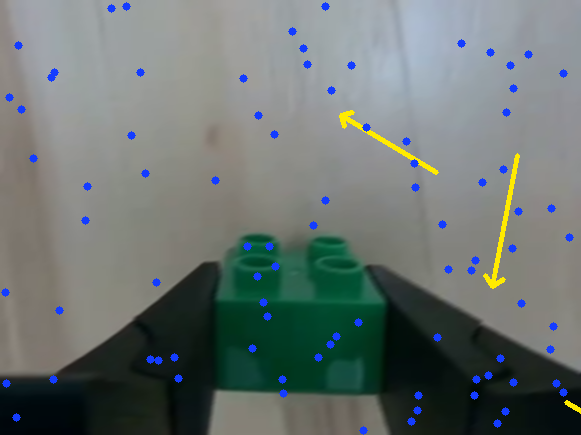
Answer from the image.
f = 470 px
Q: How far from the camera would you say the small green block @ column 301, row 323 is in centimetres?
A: About 8.7 cm
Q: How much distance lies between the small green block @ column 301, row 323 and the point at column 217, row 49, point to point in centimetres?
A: About 7.0 cm
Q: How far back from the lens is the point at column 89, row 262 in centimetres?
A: About 12.0 cm
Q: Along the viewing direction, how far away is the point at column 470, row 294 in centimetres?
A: About 12.8 cm
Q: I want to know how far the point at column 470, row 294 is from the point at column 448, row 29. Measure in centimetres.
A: About 6.8 cm
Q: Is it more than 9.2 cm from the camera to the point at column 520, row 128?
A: Yes
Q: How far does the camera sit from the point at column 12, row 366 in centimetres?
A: About 12.3 cm
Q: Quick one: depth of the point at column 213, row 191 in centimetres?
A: About 12.0 cm
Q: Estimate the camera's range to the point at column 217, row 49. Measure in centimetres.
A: About 11.4 cm
